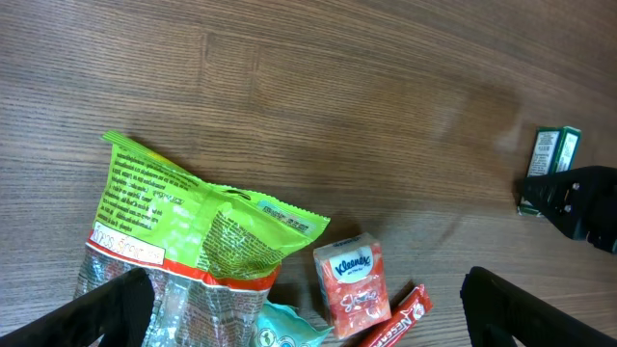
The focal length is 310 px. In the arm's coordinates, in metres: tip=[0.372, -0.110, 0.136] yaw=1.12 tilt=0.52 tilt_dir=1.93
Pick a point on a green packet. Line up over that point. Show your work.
Green packet: pixel (210, 234)
Going straight down, the gripper lands at: (244, 212)
Offset right in the picture ≈ -0.021 m
Offset up in the picture ≈ -0.011 m
Picture right, in the arm's axes = (cos(yaw), sin(yaw)) = (cos(1.12), sin(1.12)) = (0.436, 0.900)
Picture up, in the arm's axes = (-sin(yaw), cos(yaw)) = (-0.900, 0.436)
Move = offset right × picture right + offset up × picture up = -0.021 × (0.436, 0.900) + (-0.011) × (-0.900, 0.436) = (0.001, -0.024) m
Goal = tip + move = (0.372, -0.110) + (0.001, -0.024) = (0.373, -0.134) m
Distance to move = √(0.001² + (-0.024)²) = 0.024 m
Lined up already (within 0.02 m)? 0.024 ≥ 0.02, so no
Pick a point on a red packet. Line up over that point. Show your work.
Red packet: pixel (348, 259)
Going straight down, the gripper lands at: (244, 212)
Offset right in the picture ≈ 0.082 m
Offset up in the picture ≈ -0.046 m
Picture right, in the arm's axes = (cos(yaw), sin(yaw)) = (cos(1.12), sin(1.12)) = (0.436, 0.900)
Picture up, in the arm's axes = (-sin(yaw), cos(yaw)) = (-0.900, 0.436)
Move = offset right × picture right + offset up × picture up = 0.082 × (0.436, 0.900) + (-0.046) × (-0.900, 0.436) = (0.077, 0.054) m
Goal = tip + move = (0.372, -0.110) + (0.077, 0.054) = (0.449, -0.056) m
Distance to move = √(0.077² + 0.054²) = 0.094 m
Lined up already (within 0.02 m)? 0.094 ≥ 0.02, so no
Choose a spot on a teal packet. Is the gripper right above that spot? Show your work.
Teal packet: pixel (283, 331)
Going straight down, the gripper lands at: (244, 212)
Offset right in the picture ≈ 0.031 m
Offset up in the picture ≈ -0.095 m
Picture right, in the arm's axes = (cos(yaw), sin(yaw)) = (cos(1.12), sin(1.12)) = (0.436, 0.900)
Picture up, in the arm's axes = (-sin(yaw), cos(yaw)) = (-0.900, 0.436)
Move = offset right × picture right + offset up × picture up = 0.031 × (0.436, 0.900) + (-0.095) × (-0.900, 0.436) = (0.099, -0.014) m
Goal = tip + move = (0.372, -0.110) + (0.099, -0.014) = (0.471, -0.124) m
Distance to move = √(0.099² + (-0.014)²) = 0.100 m
Lined up (within 0.02 m)? 0.100 ≥ 0.02, so no
